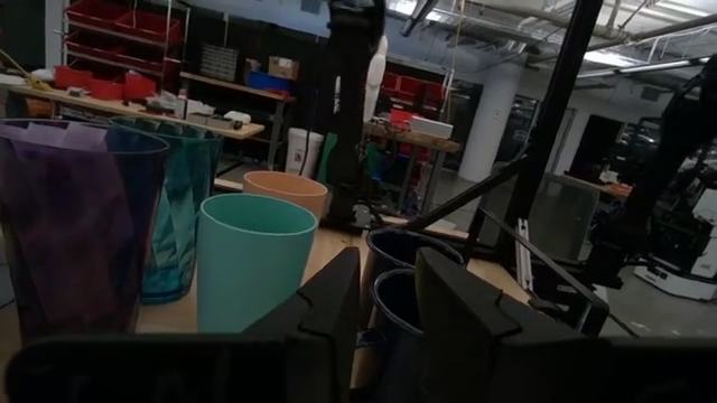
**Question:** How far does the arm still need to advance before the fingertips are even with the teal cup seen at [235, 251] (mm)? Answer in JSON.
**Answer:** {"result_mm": 97}

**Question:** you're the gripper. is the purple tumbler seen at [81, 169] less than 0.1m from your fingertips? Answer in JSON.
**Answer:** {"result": false}

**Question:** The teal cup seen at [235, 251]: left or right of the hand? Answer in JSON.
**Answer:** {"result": "left"}

